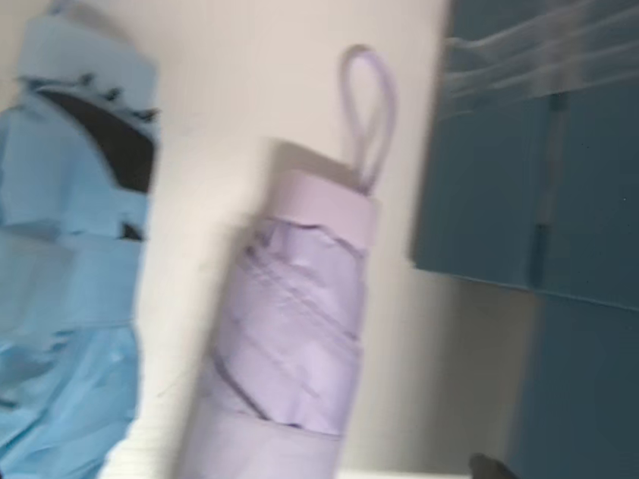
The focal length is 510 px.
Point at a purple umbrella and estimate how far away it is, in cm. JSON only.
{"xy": [278, 382], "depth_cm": 22.0}
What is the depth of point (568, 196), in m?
0.21
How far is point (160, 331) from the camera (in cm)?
23.7
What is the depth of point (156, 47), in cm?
23.8
